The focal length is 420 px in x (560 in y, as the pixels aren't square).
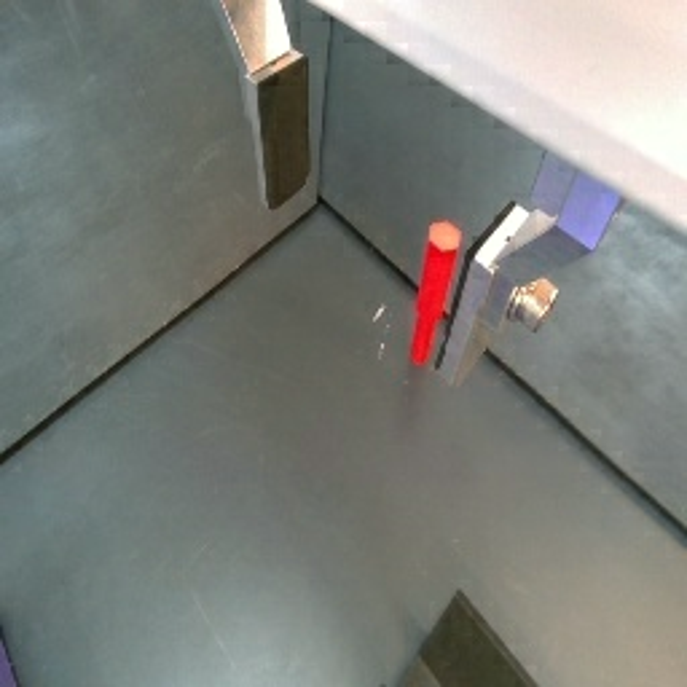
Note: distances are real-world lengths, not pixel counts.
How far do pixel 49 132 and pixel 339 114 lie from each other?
0.842 ft

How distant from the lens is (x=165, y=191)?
1.177 ft

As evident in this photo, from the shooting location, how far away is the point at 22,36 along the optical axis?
0.992ft

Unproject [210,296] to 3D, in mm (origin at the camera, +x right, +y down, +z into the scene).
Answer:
(-115, -35, 388)

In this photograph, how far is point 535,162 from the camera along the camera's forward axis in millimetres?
337

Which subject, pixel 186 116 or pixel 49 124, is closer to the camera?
pixel 49 124

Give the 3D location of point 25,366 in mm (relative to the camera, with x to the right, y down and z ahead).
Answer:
(-231, 11, 311)

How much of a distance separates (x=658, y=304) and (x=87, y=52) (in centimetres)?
44.9

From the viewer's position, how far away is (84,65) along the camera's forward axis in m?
0.32

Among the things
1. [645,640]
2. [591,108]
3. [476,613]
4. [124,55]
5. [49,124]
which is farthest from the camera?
[124,55]

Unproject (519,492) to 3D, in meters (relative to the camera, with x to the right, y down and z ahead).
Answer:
(0.134, 0.080, 0.304)

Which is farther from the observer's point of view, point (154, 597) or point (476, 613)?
point (154, 597)

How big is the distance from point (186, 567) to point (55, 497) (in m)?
0.11

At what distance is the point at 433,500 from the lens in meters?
0.30

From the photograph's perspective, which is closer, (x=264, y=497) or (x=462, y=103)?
(x=264, y=497)

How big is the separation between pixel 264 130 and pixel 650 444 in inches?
12.26

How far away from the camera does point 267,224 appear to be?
0.41m

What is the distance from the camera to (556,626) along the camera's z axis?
263 mm

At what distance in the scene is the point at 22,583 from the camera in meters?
0.27

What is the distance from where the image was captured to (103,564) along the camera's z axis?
10.89 inches

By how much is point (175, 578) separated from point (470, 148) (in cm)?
34.2

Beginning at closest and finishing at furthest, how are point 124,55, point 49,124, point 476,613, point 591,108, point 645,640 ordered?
point 591,108 < point 476,613 < point 645,640 < point 49,124 < point 124,55

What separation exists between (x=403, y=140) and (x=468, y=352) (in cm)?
30.6
